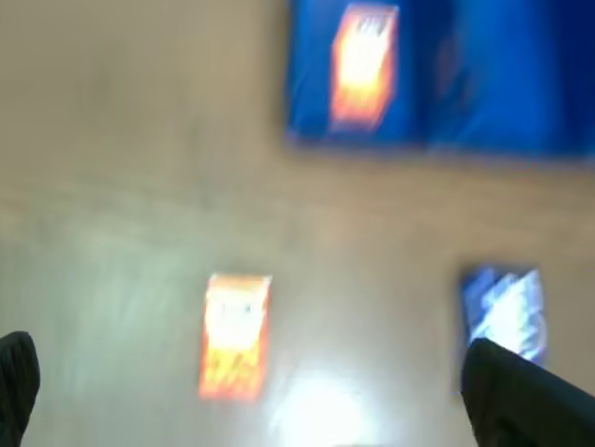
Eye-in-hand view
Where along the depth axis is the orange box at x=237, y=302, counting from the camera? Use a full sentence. Along the camera's viewing axis, the orange box at x=237, y=302 is 27.1 cm out.
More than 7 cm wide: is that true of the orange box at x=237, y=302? No.
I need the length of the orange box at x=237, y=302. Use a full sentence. The longest visible dimension of the orange box at x=237, y=302 is 7.2 cm.
